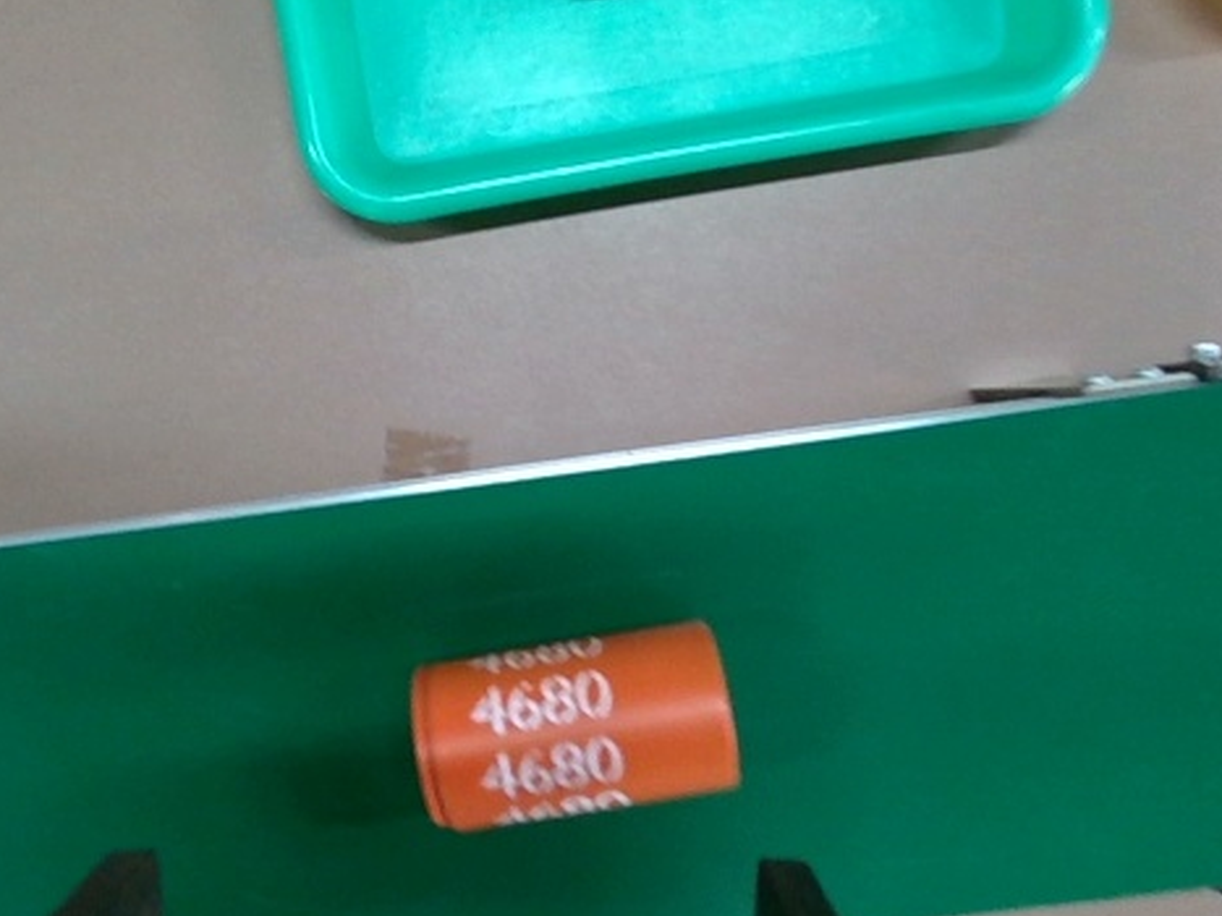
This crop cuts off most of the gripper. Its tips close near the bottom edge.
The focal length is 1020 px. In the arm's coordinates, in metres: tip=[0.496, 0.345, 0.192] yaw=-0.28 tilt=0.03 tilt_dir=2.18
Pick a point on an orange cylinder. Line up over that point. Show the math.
Orange cylinder: pixel (576, 723)
Going straight down, the gripper lands at: (493, 741)
Error right in the image ≈ 0.020 m
Error up in the image ≈ 0.004 m
Image right, in the arm's axes = (cos(yaw), sin(yaw)) = (cos(-0.28), sin(-0.28)) = (0.961, -0.276)
Image up, in the arm's axes = (-sin(yaw), cos(yaw)) = (0.276, 0.961)
Move = error right · image right + error up · image up = 0.020 · (0.961, -0.276) + 0.004 · (0.276, 0.961) = (0.020, -0.002) m
Target = tip + move = (0.496, 0.345) + (0.020, -0.002) = (0.516, 0.343) m
Length of the move = √(0.020² + (-0.002)²) = 0.02010 m
Lined up to begin with (within 0.02 m)? 0.02010 ≥ 0.02, so no
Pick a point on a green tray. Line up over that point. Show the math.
Green tray: pixel (739, 108)
Going straight down, the gripper lands at: (493, 741)
Error right in the image ≈ 0.078 m
Error up in the image ≈ 0.177 m
Image right, in the arm's axes = (cos(yaw), sin(yaw)) = (cos(-0.28), sin(-0.28)) = (0.961, -0.276)
Image up, in the arm's axes = (-sin(yaw), cos(yaw)) = (0.276, 0.961)
Move = error right · image right + error up · image up = 0.078 · (0.961, -0.276) + 0.177 · (0.276, 0.961) = (0.124, 0.149) m
Target = tip + move = (0.496, 0.345) + (0.124, 0.149) = (0.620, 0.494) m
Length of the move = √(0.124² + 0.149²) = 0.194 m
Lined up to begin with (within 0.02 m)? 0.194 ≥ 0.02, so no
